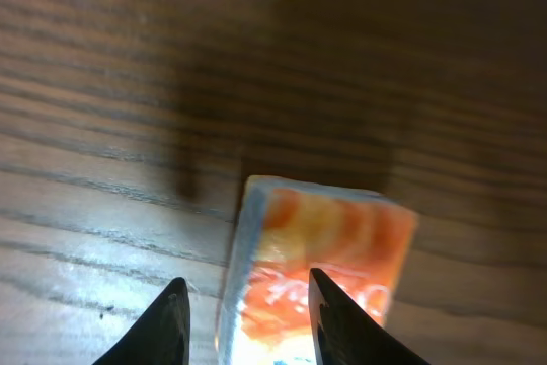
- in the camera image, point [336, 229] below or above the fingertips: above
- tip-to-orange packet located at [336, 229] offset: right 3 cm, up 1 cm, forward 2 cm
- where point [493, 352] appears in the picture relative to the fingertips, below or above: below
